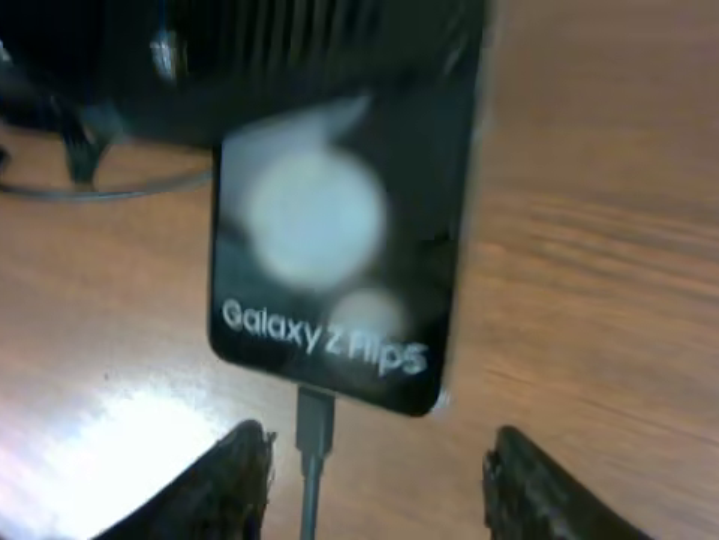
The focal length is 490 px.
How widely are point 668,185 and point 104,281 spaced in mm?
417

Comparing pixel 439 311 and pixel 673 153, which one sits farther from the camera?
pixel 673 153

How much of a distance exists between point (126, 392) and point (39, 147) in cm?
26.4

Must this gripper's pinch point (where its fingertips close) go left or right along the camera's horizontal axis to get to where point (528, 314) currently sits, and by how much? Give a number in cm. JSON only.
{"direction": "right", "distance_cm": 9.3}

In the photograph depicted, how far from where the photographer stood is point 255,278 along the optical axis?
12.7cm

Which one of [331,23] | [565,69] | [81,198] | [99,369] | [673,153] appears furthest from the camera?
[81,198]

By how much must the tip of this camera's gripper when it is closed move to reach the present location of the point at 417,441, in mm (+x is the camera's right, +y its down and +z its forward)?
(30, 68, 194)

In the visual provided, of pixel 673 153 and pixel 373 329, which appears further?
pixel 673 153

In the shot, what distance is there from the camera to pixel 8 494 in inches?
16.46

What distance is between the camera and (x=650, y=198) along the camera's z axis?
0.258 meters

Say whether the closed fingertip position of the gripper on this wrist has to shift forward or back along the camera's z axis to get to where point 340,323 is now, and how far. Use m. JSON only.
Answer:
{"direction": "forward", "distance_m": 0.024}

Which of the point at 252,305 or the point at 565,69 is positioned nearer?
the point at 252,305

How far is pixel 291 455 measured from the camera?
1.049 ft

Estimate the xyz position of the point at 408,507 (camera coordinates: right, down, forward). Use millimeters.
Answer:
(29, 140, 284)

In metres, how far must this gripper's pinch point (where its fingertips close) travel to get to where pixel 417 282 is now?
0.036

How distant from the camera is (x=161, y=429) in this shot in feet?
1.200

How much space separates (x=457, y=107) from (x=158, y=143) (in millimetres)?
71

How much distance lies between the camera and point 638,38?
275mm

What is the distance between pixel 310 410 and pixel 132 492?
0.994 ft

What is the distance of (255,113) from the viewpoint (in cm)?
11.1

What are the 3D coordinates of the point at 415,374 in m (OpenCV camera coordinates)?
(0.013, 0.024, 0.111)

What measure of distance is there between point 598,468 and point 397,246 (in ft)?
0.692

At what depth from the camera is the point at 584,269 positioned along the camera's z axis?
0.874 ft

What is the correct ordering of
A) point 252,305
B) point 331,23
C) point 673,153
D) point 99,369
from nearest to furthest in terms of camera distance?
point 331,23 < point 252,305 < point 673,153 < point 99,369

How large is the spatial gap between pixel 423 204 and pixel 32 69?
92 mm

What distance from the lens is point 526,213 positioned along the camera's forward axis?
284 millimetres

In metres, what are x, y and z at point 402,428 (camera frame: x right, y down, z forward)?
(0.026, 0.096, 0.293)
